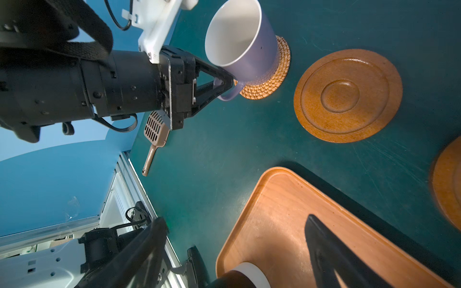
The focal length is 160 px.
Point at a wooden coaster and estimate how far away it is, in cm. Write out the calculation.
Position in the image: (348, 93)
Endpoints: (339, 51), (357, 141)
Size in the image = sqrt((357 - 339)^2 + (141 - 51)^2) = 92 px
Physical size: about 10.8 cm
Distance from the camera = focal length * physical size / size in the image = 160 * 10.8 / 92 = 18.8 cm
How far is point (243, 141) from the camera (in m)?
0.288
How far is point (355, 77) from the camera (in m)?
0.194
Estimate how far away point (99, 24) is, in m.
0.112
